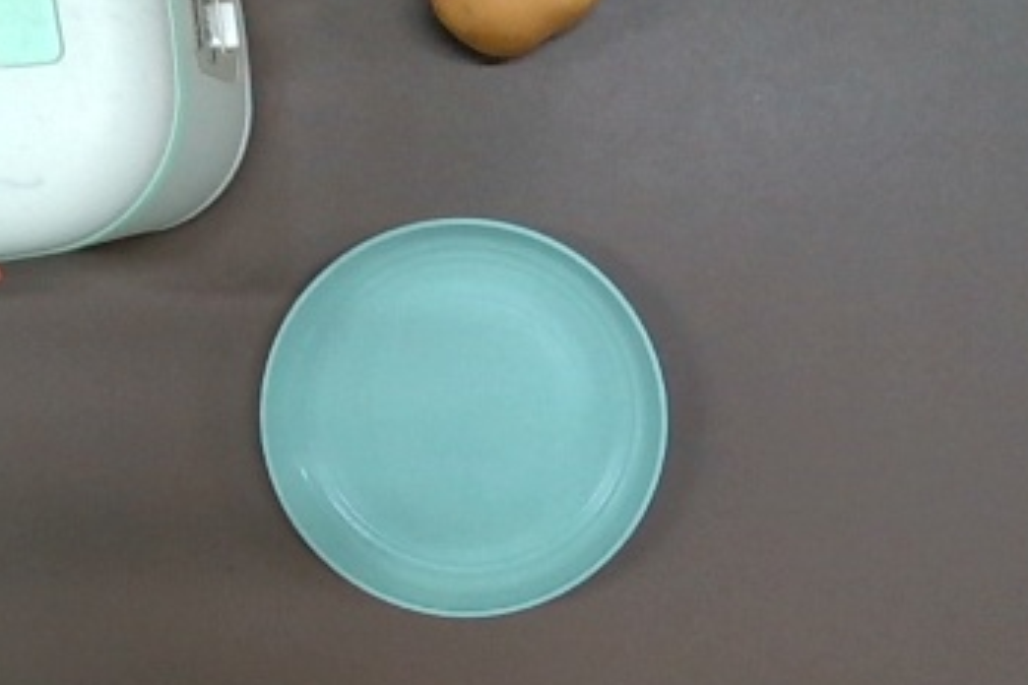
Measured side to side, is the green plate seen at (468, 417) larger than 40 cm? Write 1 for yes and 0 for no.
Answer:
0
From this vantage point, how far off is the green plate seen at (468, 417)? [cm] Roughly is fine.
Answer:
about 57 cm
